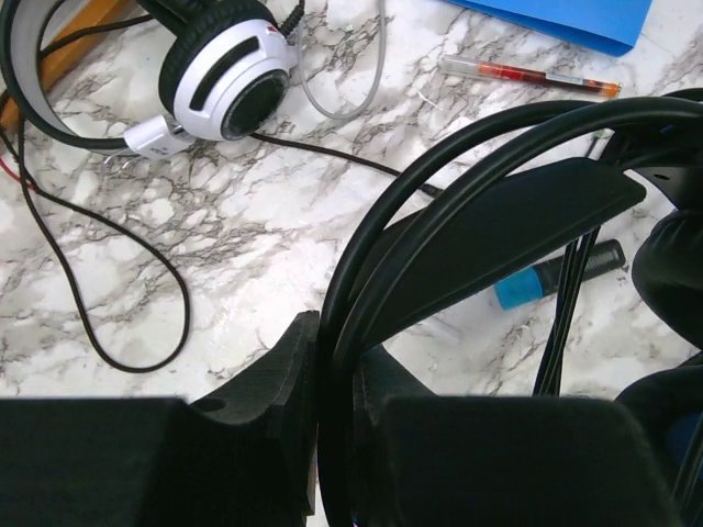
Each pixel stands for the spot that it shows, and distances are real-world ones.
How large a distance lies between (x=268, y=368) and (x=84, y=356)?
366 mm

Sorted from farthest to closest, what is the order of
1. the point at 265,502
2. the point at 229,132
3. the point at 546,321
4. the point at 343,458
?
1. the point at 546,321
2. the point at 229,132
3. the point at 343,458
4. the point at 265,502

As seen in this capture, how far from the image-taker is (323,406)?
10.4cm

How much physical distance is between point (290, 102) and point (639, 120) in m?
0.31

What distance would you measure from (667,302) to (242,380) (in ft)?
0.55

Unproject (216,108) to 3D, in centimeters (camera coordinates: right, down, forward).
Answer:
(-9.3, -10.8, 28.8)

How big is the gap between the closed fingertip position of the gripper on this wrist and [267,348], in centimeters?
23.8

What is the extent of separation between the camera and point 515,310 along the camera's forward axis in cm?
36.1

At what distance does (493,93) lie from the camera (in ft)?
1.17

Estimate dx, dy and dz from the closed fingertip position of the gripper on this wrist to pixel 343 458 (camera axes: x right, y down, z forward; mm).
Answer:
(4, 27, -46)

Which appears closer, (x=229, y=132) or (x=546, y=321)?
(x=229, y=132)

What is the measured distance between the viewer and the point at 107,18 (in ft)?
1.15

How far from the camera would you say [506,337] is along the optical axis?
362 mm

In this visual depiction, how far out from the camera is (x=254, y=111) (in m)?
0.32

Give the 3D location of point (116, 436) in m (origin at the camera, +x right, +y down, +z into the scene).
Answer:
(-0.018, 0.013, 0.032)

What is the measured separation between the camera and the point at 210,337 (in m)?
0.37

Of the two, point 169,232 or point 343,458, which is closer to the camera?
point 343,458

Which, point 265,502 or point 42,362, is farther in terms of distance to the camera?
point 42,362

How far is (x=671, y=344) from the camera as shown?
0.36 m

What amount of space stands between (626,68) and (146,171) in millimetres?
415

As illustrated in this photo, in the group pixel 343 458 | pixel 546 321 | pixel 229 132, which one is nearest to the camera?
pixel 343 458

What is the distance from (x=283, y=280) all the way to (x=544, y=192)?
0.28 metres

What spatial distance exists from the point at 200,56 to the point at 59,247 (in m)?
0.23

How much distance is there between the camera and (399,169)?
1.189 ft

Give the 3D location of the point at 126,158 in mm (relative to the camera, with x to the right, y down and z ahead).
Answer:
(-199, -96, 373)

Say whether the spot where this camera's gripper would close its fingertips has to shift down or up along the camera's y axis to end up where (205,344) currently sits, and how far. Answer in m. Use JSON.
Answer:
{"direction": "down", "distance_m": 0.047}

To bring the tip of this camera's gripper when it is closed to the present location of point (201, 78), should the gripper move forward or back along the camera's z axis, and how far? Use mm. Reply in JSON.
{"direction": "forward", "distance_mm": 125}
